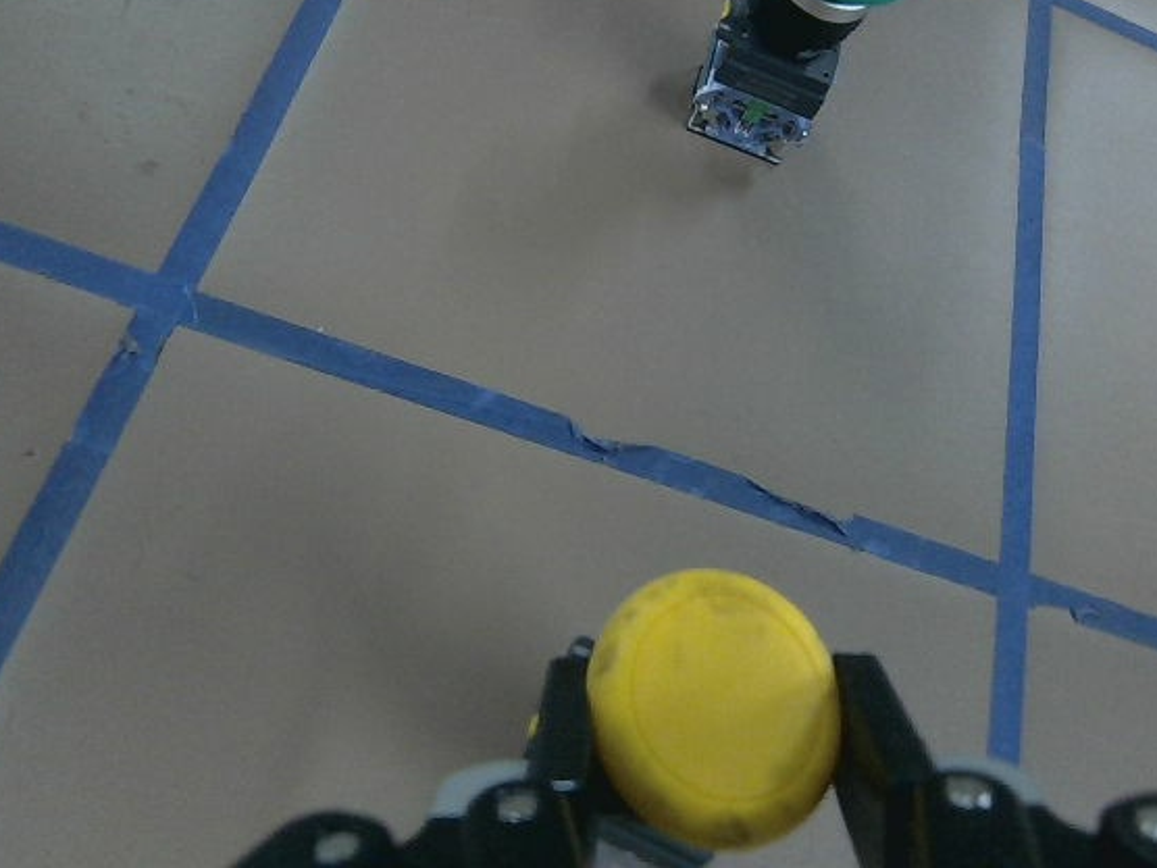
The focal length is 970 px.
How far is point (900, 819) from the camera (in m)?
0.118
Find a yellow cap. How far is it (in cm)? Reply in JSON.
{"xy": [708, 679], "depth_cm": 14.4}
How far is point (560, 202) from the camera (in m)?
0.280
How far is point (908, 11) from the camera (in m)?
0.350
